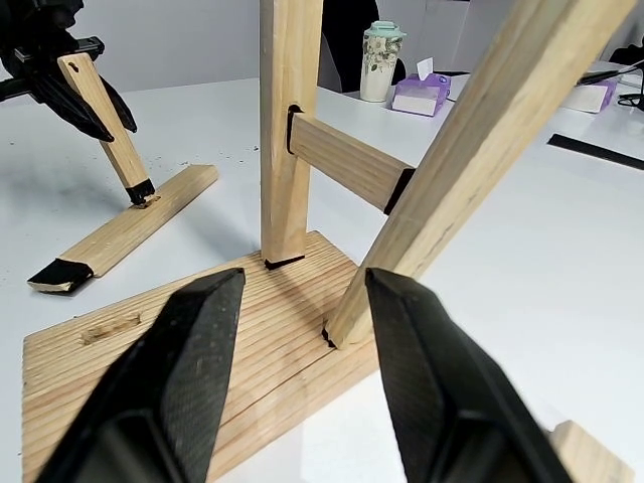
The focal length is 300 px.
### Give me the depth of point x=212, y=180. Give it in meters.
0.388

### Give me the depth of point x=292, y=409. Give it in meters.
0.166

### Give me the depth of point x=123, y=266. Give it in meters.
0.273

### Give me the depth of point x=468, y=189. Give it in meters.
0.115

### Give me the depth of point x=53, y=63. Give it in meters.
0.240

